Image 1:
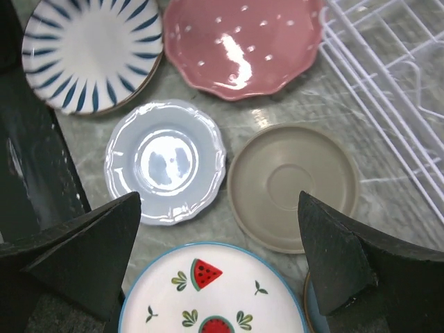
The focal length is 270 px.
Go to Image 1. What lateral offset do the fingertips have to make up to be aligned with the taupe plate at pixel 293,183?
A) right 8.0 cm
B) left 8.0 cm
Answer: A
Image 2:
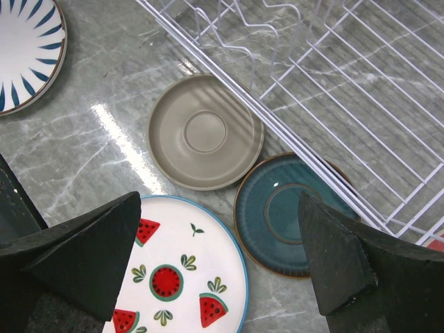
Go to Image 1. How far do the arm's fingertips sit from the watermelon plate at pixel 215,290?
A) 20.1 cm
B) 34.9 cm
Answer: A
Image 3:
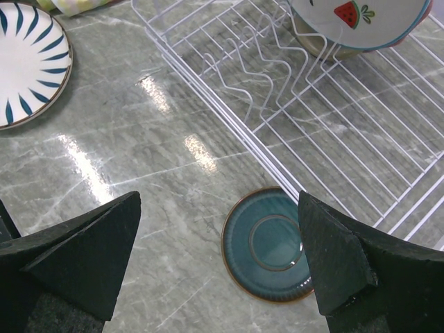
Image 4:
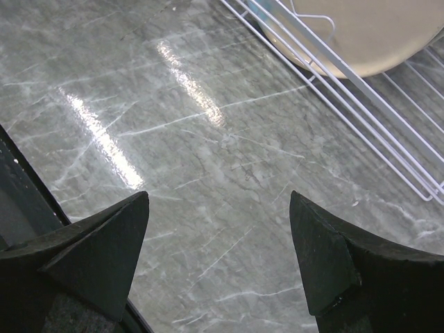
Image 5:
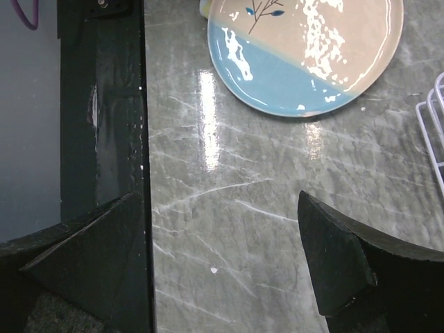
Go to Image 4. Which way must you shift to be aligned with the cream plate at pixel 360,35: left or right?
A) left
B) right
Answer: B
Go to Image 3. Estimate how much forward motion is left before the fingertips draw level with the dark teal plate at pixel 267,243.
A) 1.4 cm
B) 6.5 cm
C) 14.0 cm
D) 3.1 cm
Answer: B
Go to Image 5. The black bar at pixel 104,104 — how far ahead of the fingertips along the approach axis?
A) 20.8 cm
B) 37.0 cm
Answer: A
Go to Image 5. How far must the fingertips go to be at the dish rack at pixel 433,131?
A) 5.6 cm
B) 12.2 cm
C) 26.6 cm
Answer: C
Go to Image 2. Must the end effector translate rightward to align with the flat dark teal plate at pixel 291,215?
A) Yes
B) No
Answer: A
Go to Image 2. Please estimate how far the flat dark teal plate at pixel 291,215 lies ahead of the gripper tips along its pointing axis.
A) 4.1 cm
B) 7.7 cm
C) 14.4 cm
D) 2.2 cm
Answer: B
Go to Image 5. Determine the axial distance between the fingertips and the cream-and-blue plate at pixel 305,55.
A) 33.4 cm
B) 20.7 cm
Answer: B
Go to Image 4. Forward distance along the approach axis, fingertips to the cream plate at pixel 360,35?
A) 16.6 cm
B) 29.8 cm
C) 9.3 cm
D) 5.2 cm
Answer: A
